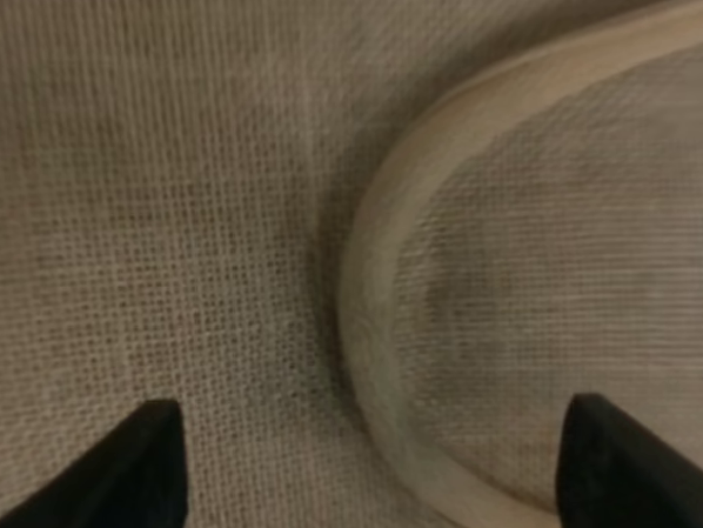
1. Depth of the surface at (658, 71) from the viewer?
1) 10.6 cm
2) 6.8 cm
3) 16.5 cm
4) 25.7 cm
3) 16.5 cm
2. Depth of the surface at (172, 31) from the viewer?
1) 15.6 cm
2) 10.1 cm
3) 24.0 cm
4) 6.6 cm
1) 15.6 cm
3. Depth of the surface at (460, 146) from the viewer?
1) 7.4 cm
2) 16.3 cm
2) 16.3 cm
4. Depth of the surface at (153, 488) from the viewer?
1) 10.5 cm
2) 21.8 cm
1) 10.5 cm
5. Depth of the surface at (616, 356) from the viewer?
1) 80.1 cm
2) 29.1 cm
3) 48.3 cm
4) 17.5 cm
4) 17.5 cm
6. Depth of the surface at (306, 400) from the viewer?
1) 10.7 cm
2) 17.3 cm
2) 17.3 cm
